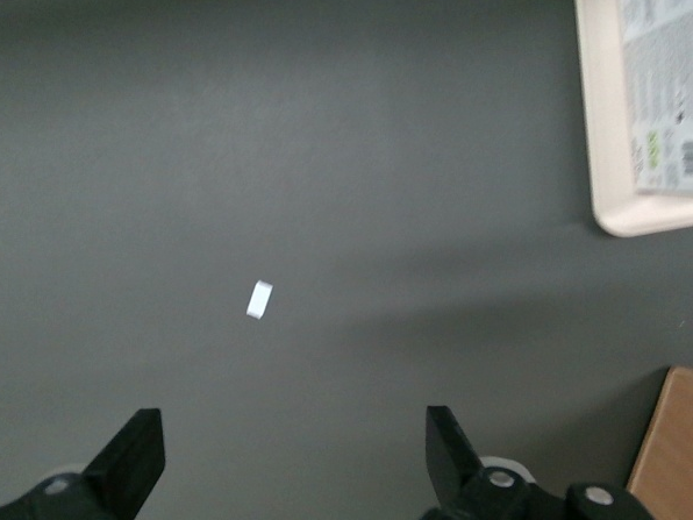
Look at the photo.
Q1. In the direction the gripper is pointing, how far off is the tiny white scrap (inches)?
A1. That'd be 13.1 inches.

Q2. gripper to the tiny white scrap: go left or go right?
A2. I'm going with left.

